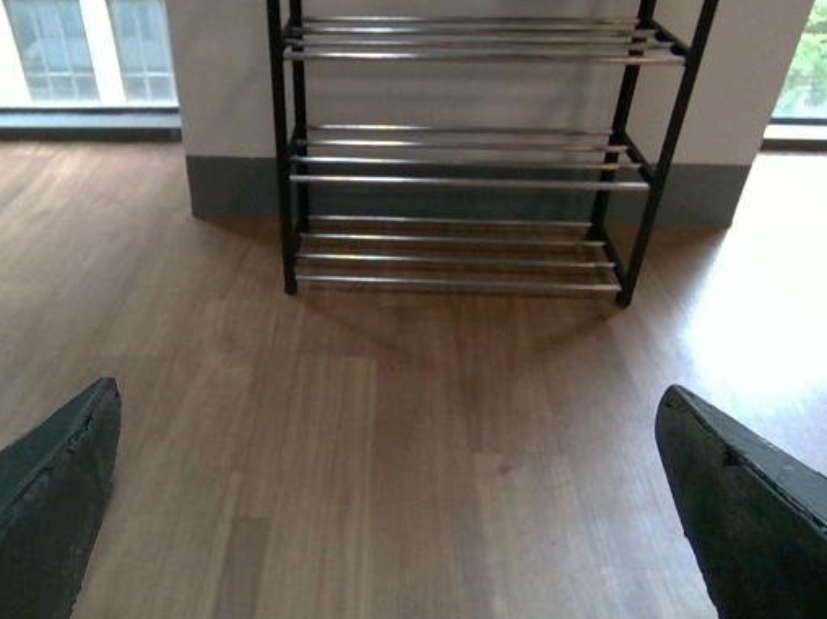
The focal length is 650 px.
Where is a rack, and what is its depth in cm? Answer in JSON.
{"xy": [348, 249], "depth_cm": 108.0}
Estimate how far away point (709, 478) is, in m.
0.086
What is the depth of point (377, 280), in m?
0.960
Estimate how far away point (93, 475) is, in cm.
8.8
